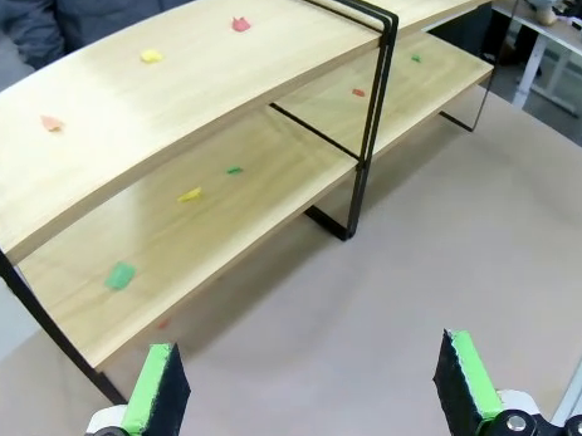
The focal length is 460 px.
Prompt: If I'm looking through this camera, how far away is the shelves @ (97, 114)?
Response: I'd estimate 33.7 centimeters.

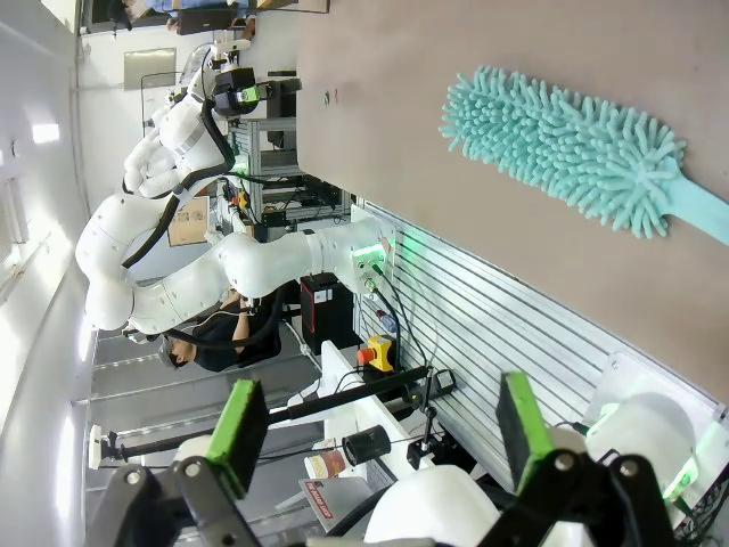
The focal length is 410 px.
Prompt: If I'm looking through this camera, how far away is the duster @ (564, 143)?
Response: I'd estimate 34.6 centimeters.

